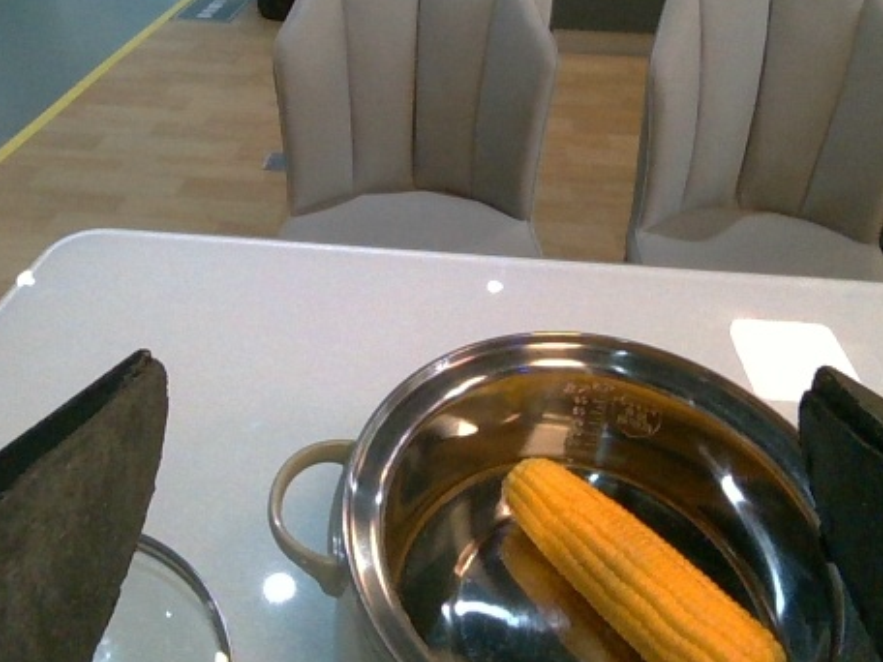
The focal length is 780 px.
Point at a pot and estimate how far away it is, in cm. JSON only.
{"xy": [368, 508], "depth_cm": 36.2}
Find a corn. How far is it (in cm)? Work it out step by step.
Pixel: (634, 570)
Edges: (605, 621), (670, 545)
Span in pixels = √((670 − 605)² + (621 − 545)²) = 100 px
Physical span ≈ 5.1 cm
Distance = focal length × physical span / span in pixels = 780 × 5.1 / 100 = 39.8 cm
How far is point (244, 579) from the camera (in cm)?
47.4
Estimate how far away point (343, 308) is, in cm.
71.6
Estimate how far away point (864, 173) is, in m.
1.307
